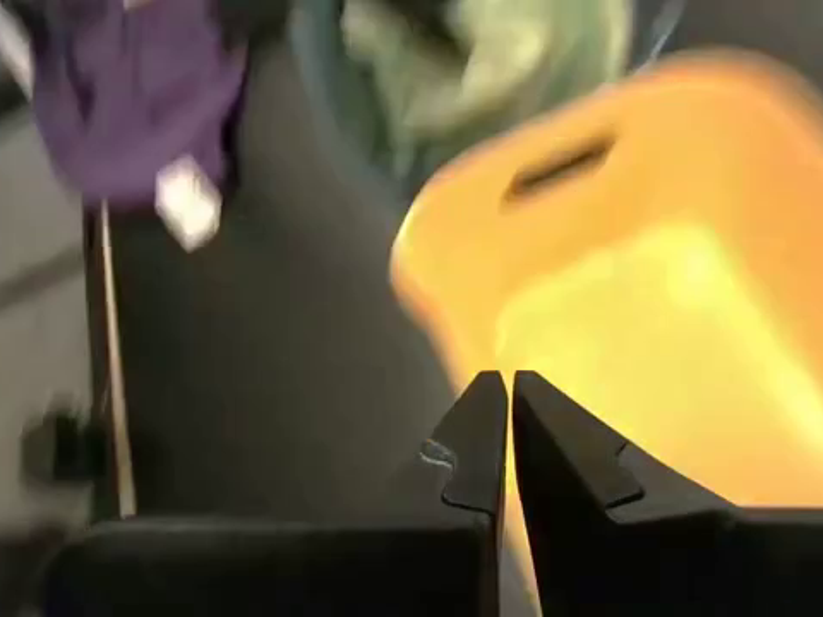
What's the white tag at (187, 196)'s width?
Answer: ~5.2 cm
Depth estimate for the purple towel, please.
Answer: ~50.0 cm
